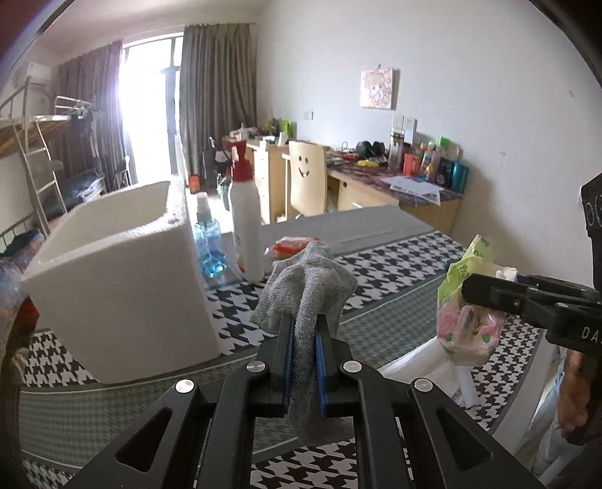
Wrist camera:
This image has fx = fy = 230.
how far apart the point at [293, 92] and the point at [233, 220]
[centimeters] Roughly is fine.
I'd say 239 cm.
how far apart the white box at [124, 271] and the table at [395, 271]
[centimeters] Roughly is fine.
I'd say 36 cm.
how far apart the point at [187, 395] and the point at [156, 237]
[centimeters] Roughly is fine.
I'd say 10 cm.
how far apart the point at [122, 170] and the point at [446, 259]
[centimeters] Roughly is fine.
I'd say 289 cm.
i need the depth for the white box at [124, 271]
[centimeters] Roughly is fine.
Depth: 12 cm.
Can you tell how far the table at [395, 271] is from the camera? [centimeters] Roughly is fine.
Looks like 36 cm.
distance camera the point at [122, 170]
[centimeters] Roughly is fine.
184 cm or so.
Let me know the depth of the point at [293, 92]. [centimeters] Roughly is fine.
194 cm, roughly.
